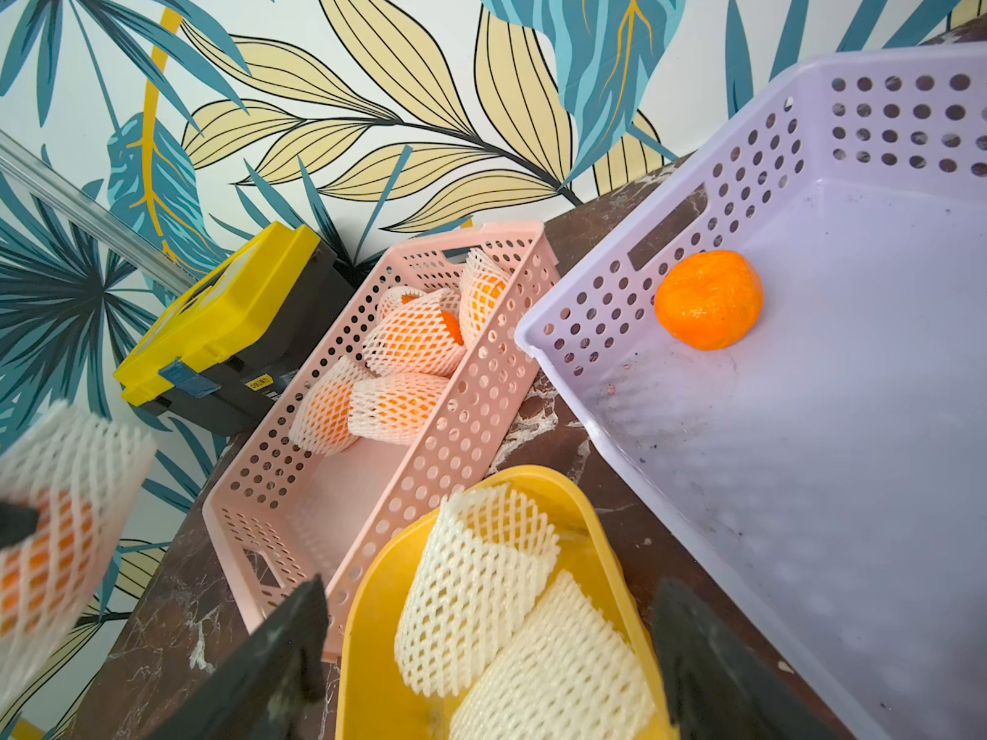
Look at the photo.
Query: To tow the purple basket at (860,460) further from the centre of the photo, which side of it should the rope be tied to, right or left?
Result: right
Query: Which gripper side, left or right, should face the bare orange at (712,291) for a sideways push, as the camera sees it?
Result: right
